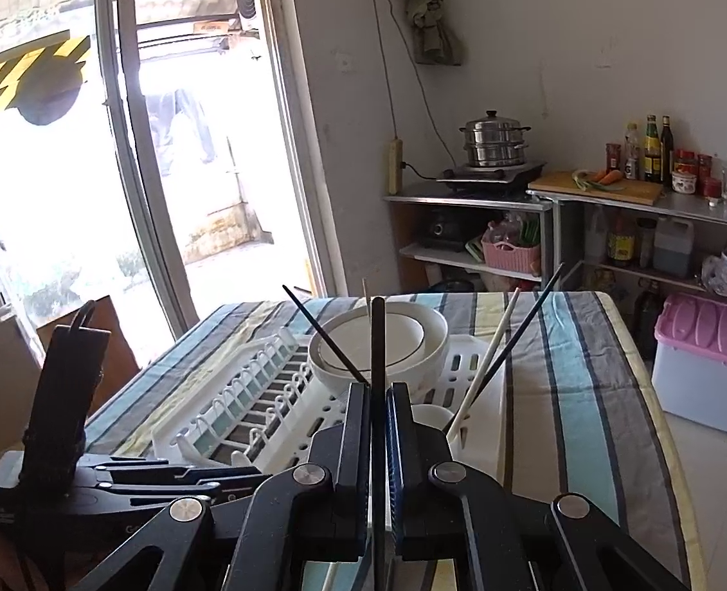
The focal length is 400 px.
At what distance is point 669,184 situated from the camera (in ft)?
3.647

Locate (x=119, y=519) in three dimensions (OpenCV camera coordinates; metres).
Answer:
(-0.103, 0.093, 0.122)

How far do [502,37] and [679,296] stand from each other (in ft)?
4.330

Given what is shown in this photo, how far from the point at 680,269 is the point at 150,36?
11.808ft

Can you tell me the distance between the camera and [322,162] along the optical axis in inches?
57.42

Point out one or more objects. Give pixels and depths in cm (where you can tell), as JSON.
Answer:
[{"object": "black chopstick", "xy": [378, 341]}, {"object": "rack", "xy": [248, 399], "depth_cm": 47.8}]

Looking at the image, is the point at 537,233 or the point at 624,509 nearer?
the point at 624,509

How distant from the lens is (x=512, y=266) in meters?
1.374

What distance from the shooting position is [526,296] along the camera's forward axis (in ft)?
2.012

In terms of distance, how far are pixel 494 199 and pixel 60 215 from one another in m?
1.491

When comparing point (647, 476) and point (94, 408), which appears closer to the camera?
point (647, 476)

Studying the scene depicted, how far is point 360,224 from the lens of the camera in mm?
1636

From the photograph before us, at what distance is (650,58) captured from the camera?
3.292 feet

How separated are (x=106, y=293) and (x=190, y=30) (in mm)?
2535

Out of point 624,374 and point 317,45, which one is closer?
point 624,374

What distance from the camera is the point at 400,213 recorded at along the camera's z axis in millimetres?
1737

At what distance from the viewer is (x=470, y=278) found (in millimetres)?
1785

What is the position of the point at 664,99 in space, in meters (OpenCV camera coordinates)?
(1.134, -0.745, 1.033)
